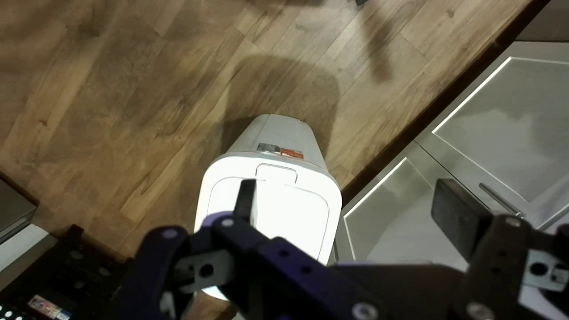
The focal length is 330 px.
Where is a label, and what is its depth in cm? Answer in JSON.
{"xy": [277, 150], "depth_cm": 77.4}
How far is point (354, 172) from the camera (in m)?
1.30
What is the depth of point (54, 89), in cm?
123.9
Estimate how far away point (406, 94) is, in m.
1.20
